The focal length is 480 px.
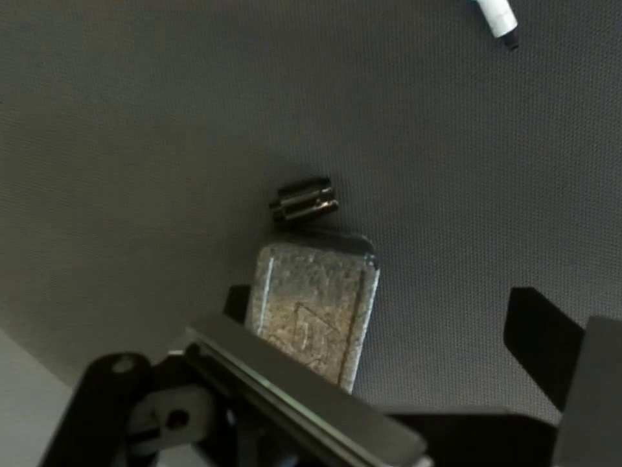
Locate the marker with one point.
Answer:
(498,17)

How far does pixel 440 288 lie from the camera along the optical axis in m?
0.232

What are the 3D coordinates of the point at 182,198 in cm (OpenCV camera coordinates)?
(-5.8, -1.6, 21.4)

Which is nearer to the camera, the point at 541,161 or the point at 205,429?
the point at 205,429

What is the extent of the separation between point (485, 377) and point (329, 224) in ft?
0.378

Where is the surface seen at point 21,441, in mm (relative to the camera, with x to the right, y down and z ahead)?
(-159, 114, 255)

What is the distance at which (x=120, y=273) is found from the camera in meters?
0.224

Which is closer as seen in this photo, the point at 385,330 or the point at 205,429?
the point at 205,429

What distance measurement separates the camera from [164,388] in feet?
0.346

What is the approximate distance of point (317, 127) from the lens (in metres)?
0.206

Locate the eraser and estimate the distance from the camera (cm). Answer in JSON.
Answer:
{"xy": [322, 301], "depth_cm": 21.6}

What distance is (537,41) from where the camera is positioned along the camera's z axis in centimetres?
19.8

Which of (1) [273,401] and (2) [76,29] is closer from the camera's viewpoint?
(1) [273,401]

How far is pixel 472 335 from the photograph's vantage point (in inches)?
9.45

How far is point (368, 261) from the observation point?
21.0 centimetres

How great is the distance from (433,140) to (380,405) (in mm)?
137

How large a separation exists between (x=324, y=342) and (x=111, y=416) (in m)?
0.145

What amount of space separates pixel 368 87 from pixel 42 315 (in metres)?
0.189

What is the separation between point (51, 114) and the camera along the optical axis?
0.200 meters
